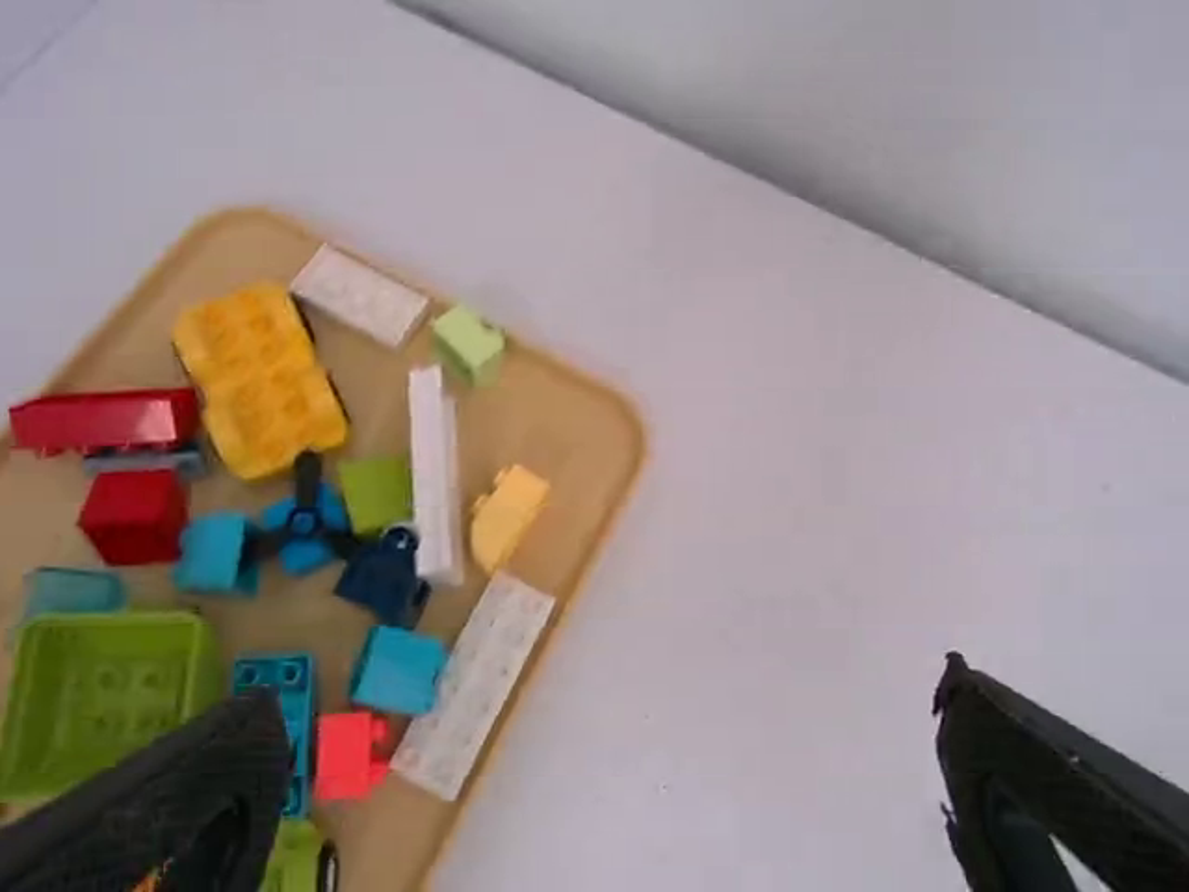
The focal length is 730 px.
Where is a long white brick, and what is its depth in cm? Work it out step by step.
Location: (478, 686)
Endpoints: (420, 787), (527, 584)
Size in the image = sqrt((527 - 420)^2 + (787 - 584)^2) = 229 px
Real size: about 9.6 cm
Depth = focal length * real size / size in the image = 730 * 9.6 / 229 = 30.6 cm
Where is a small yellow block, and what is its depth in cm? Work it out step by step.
Location: (506, 515)
Endpoints: (474, 561), (529, 471)
Size in the image = sqrt((529 - 474)^2 + (561 - 471)^2) = 105 px
Real size: about 4.8 cm
Depth = focal length * real size / size in the image = 730 * 4.8 / 105 = 33.4 cm
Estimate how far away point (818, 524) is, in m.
0.385
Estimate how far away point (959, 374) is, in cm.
43.2
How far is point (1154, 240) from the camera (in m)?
0.408
